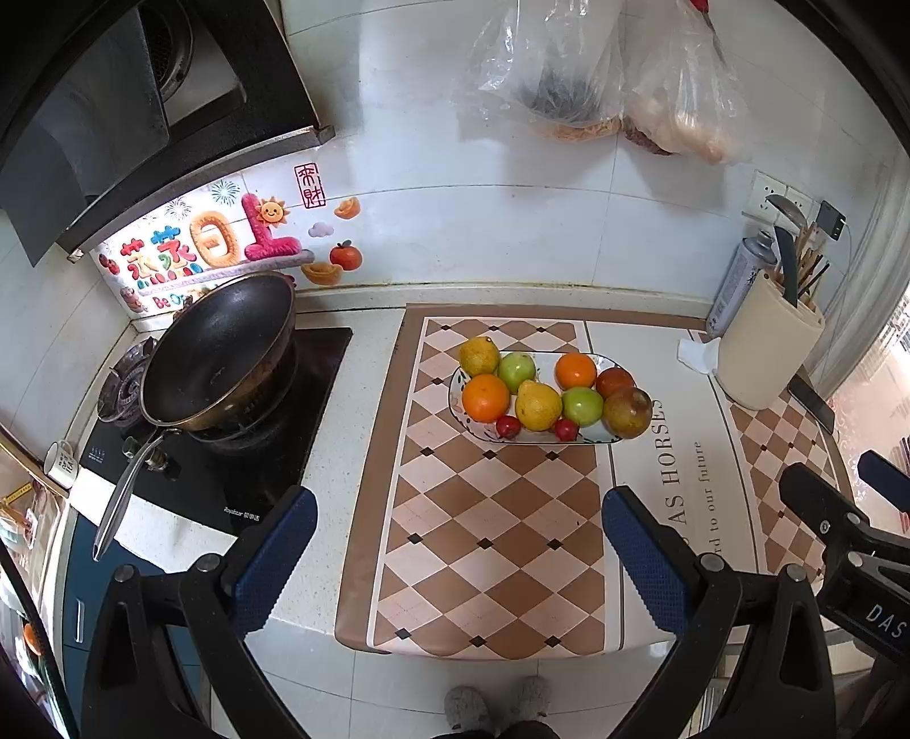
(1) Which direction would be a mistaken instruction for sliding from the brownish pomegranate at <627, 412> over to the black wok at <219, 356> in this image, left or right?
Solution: right
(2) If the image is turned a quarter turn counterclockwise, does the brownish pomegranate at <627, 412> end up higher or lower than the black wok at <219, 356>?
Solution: higher
